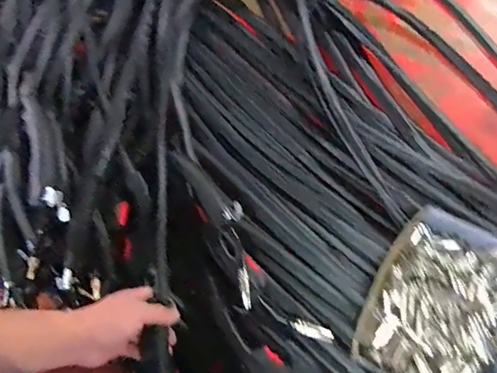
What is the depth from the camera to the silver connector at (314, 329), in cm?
62.8
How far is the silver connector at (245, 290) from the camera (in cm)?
61.5
